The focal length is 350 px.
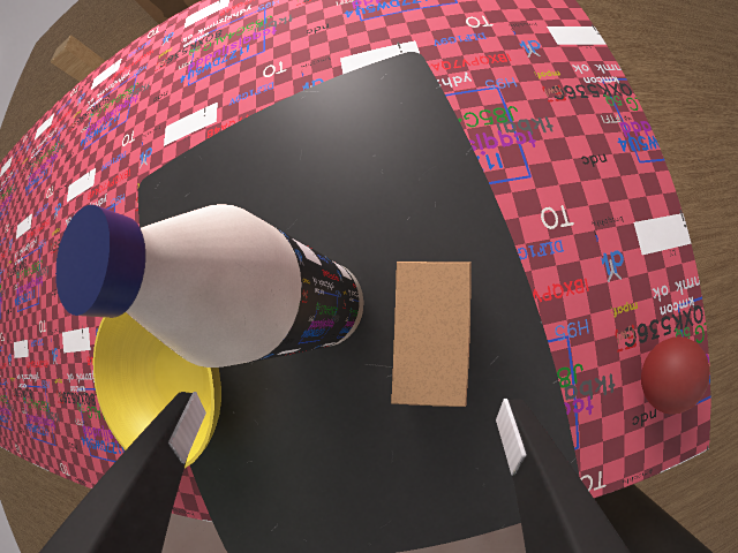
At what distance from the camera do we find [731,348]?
0.793 metres

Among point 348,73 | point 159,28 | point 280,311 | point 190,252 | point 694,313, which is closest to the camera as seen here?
point 190,252

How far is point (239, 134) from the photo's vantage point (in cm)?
30.5

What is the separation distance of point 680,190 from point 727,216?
0.275m

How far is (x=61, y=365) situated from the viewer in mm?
331

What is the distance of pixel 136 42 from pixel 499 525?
775 millimetres

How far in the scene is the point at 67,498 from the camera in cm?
132.6

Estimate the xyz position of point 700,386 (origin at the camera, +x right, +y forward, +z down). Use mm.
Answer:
(220, 149, 73)

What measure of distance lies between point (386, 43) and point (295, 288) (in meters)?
0.281

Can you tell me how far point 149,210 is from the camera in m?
0.319

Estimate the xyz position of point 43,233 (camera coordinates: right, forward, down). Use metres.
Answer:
(-0.509, 0.375, -0.068)

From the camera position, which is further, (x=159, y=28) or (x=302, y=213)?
(x=159, y=28)

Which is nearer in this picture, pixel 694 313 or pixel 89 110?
pixel 694 313

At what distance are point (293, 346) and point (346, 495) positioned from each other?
0.543 ft

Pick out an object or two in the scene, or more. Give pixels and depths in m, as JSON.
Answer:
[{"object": "bottle", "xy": [208, 283], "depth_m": 0.101}, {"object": "ball", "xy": [675, 375], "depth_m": 0.160}, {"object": "box", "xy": [431, 333], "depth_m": 0.182}, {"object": "bowl", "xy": [148, 381], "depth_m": 0.287}]

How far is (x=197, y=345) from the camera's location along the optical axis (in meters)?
0.109

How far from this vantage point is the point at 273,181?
289 millimetres

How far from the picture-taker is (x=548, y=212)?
0.787 feet
